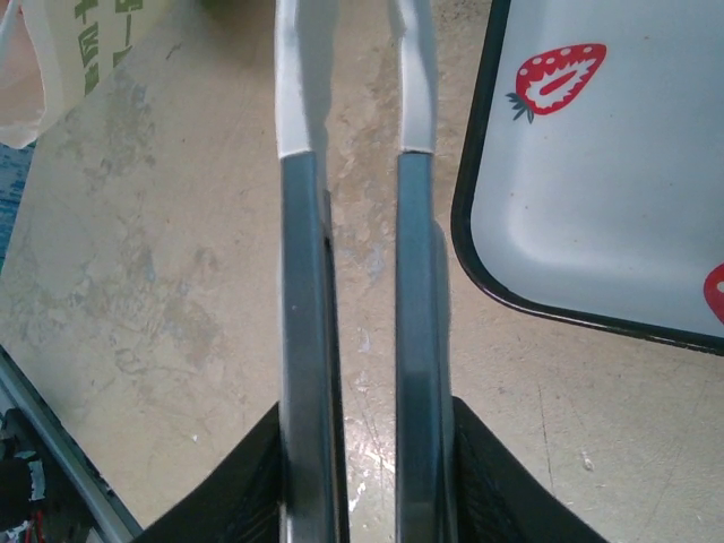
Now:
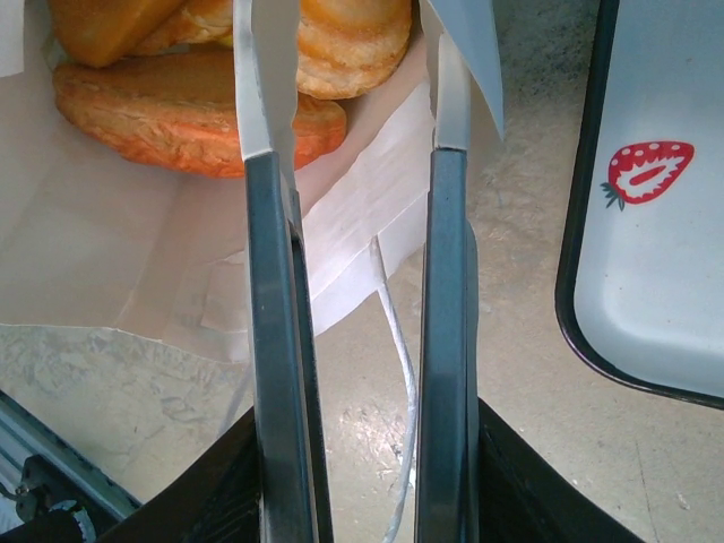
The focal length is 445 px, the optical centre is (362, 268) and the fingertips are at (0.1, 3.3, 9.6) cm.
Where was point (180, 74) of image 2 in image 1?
out of view
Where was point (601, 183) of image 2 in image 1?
[507, 93]
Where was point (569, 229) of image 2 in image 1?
[469, 141]
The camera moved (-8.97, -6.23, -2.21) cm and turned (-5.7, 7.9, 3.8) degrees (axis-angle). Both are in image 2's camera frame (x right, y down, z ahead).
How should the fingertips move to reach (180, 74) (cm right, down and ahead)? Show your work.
Same point in image 1: out of view, so can't triangulate
Depth by eye ~ 19.4 cm
Right of the camera ~ -8.0 cm
Down from the camera ~ -8.6 cm
Offset = (right, down, depth) - fingertips = (-8.0, -8.6, 19.4) - (0.1, 3.3, 9.6) = (-8.1, -11.9, 9.8) cm
Is that point where the fingertips would close? no
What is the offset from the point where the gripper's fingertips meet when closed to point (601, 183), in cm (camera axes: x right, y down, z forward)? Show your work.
Same point in image 1: (507, 93)
Lens distortion: small
With the camera's turn undone = (507, 93) rotated by (5.7, -7.9, -3.8) degrees = (433, 39)
Disparity in x = 433 - 601 = -168 px
Pixels from centre = 433 - 362 = 71 px
Depth = (focal length * move right - pixels from centre * move ahead) / disparity = (445 * (-8.97) - 71 * (-2.21)) / (-168) = (-3991.65 - (-156.91)) / (-168) = -3834.74 / (-168) = 22.8 cm
Right of the camera ~ 12.4 cm
Down from the camera ~ -4.4 cm
Offset = (right, down, depth) - fingertips = (12.4, -4.4, 22.8) - (0.1, 3.3, 9.6) = (12.3, -7.7, 13.2) cm
Is that point where the fingertips would close? no
